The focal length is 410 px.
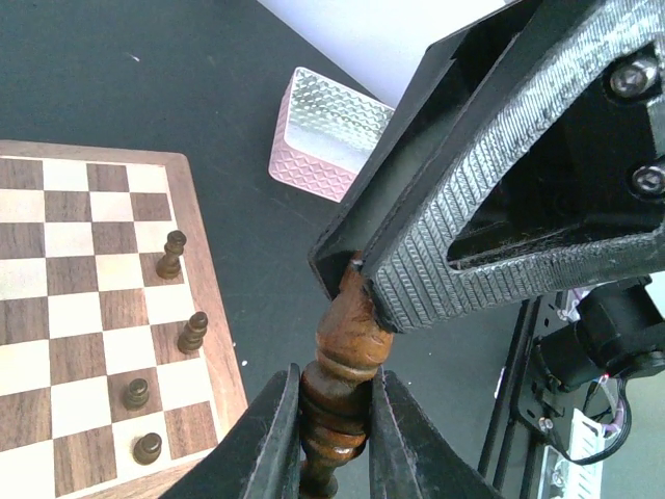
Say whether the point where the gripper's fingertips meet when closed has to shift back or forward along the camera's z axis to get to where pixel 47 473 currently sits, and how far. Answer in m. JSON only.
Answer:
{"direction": "forward", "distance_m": 0.124}

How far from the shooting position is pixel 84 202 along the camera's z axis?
0.318 metres

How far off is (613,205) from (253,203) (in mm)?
374

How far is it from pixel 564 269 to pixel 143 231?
12.51 inches

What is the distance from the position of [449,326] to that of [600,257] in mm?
389

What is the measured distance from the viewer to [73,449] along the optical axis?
9.05 inches

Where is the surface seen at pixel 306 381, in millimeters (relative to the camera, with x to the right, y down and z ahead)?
(-6, 28, 87)

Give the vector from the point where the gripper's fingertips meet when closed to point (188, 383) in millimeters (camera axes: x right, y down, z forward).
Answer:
(-100, 57, 182)

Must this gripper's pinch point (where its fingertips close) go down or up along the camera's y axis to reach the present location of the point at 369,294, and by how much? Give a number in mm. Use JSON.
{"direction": "up", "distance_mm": 25}

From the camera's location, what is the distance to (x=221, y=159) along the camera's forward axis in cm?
44.6

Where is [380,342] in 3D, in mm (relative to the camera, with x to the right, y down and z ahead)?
(10, 19, 84)

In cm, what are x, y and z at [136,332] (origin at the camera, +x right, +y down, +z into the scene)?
(-13.7, 5.6, 28.1)

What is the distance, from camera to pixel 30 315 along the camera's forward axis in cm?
25.8

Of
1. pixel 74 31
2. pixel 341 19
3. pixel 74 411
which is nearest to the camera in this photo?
pixel 74 411

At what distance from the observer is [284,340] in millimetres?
356

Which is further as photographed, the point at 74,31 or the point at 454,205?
the point at 74,31

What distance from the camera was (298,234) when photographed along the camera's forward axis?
0.434m

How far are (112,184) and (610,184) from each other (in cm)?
35.4

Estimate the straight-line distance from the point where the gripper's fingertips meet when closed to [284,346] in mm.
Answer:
266

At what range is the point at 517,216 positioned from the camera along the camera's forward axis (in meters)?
0.109

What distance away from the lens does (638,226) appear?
0.284ft

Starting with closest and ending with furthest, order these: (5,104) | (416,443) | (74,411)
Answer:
(416,443)
(74,411)
(5,104)

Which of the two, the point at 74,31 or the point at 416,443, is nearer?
the point at 416,443

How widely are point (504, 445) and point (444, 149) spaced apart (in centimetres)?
41.1

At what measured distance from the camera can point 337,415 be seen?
85 mm

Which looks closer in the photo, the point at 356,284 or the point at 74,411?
the point at 356,284

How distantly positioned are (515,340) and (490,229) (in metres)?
0.443
